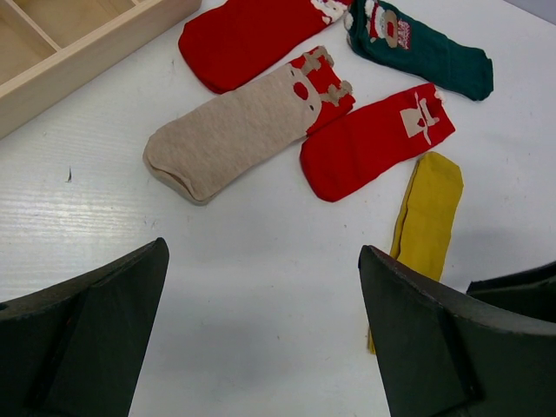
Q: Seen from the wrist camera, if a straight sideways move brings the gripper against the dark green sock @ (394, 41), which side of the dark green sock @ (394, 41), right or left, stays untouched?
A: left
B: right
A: B: right
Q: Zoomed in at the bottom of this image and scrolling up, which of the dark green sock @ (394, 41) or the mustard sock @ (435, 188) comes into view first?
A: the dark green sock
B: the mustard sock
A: B: the mustard sock
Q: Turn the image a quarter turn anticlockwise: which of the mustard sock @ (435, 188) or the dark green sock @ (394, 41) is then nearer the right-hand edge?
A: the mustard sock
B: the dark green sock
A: A: the mustard sock
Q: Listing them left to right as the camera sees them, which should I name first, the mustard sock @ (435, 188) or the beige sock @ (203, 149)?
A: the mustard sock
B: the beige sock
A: B: the beige sock
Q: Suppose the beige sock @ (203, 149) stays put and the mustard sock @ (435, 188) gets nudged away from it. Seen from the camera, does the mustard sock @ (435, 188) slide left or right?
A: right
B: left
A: A: right
